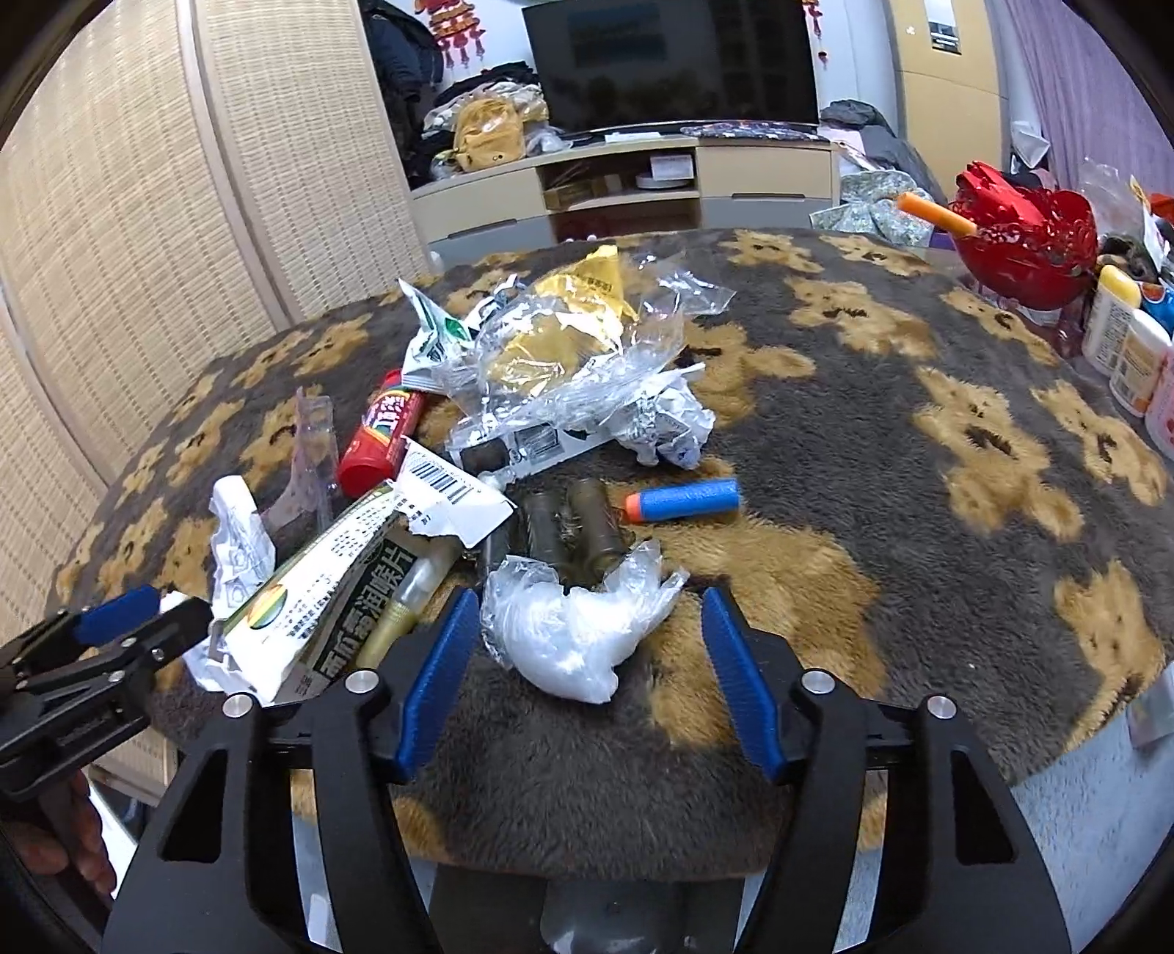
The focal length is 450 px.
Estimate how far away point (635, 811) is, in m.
0.10
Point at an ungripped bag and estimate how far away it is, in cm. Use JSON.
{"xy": [580, 632], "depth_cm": 12.0}
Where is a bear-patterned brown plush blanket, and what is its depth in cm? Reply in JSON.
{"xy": [918, 456], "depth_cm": 16.9}
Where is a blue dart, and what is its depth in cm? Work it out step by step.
Position in the image: (683, 500)
Endpoints: (622, 510), (741, 493)
Apparent size = sqrt((741 - 622)**2 + (510 - 493)**2) = 120 px
Actual size ~ 4.6 cm
Distance = focal length * actual size / apparent size = 450 * 4.6 / 120 = 17.2 cm
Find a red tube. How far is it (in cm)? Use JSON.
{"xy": [382, 434], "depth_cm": 21.8}
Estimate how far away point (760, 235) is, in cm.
41.5
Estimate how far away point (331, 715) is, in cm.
6.1
